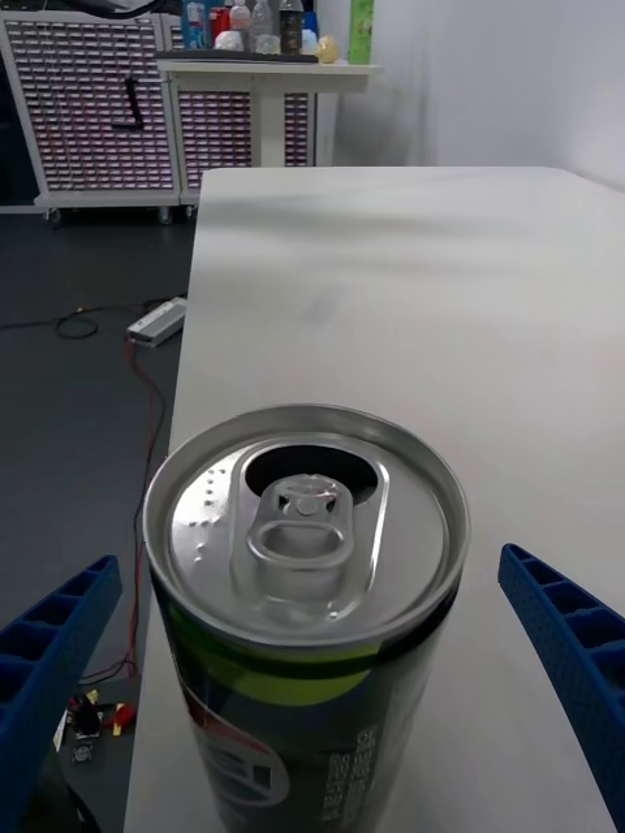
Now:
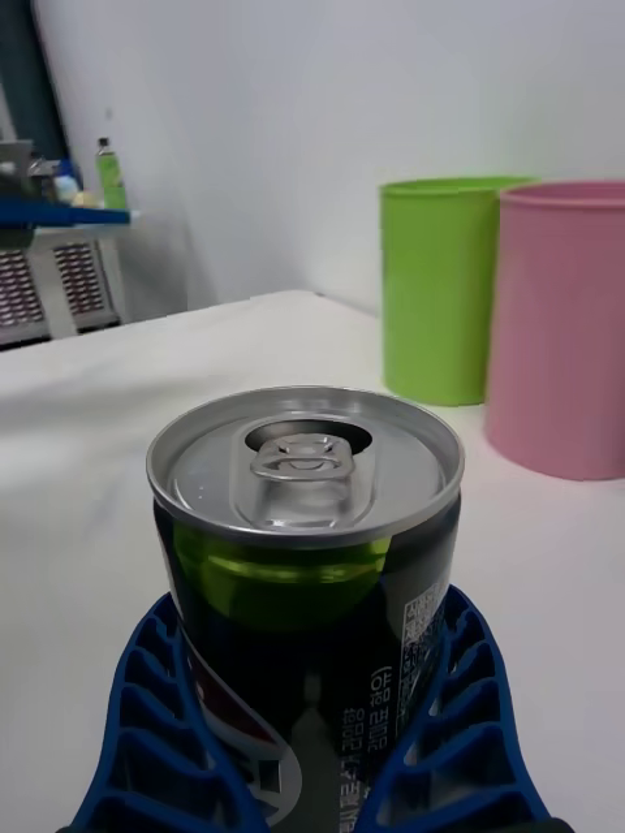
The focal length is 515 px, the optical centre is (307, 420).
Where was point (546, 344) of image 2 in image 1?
out of view
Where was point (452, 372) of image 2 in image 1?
out of view
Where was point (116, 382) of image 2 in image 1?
[339, 211]
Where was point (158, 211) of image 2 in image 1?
[396, 75]
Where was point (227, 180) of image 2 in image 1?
[499, 26]
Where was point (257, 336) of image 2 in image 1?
[500, 201]
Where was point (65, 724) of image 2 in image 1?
hidden
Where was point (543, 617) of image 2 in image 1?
out of view
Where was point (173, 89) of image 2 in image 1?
out of view
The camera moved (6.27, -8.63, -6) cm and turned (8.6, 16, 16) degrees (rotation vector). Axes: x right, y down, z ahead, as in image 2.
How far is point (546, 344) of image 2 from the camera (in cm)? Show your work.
In image 1: out of view, so can't triangulate
Depth ≈ 40.0 cm
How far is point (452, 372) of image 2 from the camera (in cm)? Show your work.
In image 1: out of view, so can't triangulate
Depth ≈ 55.0 cm
